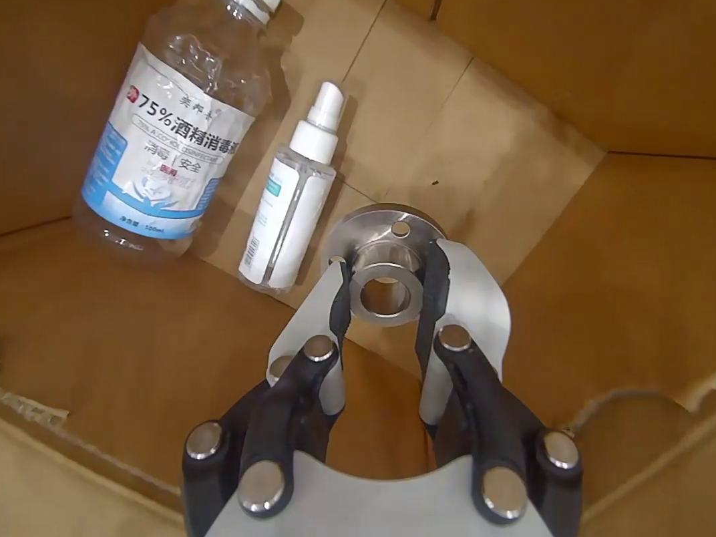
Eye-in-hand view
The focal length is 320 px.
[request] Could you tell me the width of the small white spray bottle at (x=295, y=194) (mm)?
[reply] 37
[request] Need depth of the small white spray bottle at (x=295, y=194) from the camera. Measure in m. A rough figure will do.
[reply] 0.20
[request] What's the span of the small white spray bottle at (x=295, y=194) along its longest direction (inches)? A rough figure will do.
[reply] 5
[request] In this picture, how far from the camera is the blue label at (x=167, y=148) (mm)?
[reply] 162
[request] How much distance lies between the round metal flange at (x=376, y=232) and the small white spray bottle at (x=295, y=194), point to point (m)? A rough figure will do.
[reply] 0.09
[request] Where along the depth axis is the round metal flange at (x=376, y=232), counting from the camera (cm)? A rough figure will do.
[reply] 13
